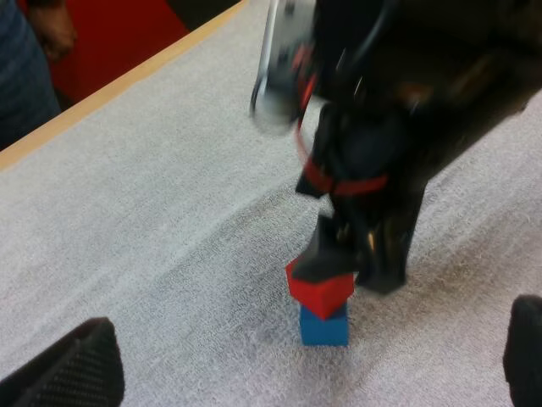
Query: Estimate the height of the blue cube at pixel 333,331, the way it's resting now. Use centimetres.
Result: 4.0cm
